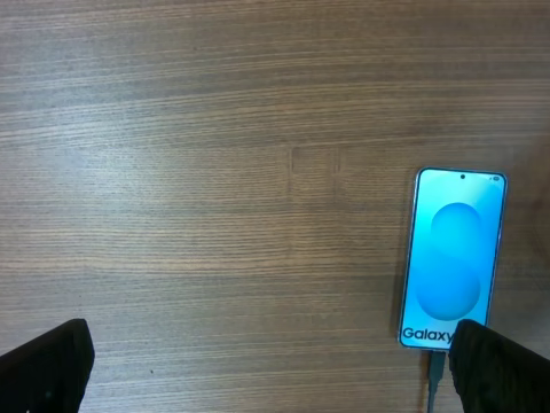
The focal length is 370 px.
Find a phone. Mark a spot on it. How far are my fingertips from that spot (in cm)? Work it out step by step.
Where the fingertips would meet: at (271, 339), depth ≈ 9.5 cm
Phone: at (460, 195), depth ≈ 28.6 cm
Ahead = object depth - fingertip depth = 28.6 - 9.5 = 19.1 cm
Right of the fingertips ≈ 14.4 cm
Down from the fingertips ≈ -4.3 cm
Straight-line distance = √(ahead² + right² + down²) = √(19.1² + 14.4² + (-4.3)²) = 24.3 cm
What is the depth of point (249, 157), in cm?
29.1
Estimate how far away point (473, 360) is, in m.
0.085
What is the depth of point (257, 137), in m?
0.290
